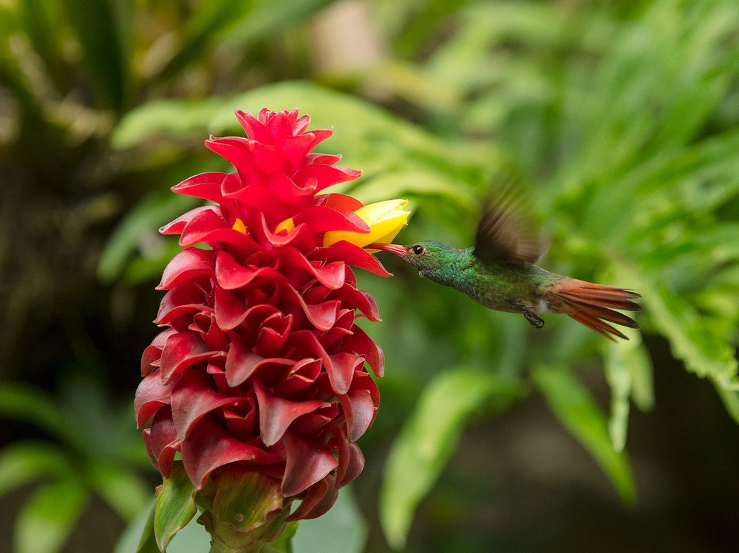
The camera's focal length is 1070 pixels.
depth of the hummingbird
It's roughly 15.8 inches from the lens.
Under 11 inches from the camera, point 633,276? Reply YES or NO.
NO
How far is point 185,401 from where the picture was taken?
About 12.6 inches.
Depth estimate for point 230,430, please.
About 13.2 inches from the camera.
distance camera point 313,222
It's 13.2 inches away.
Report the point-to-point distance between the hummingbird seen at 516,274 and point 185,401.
approx 5.6 inches
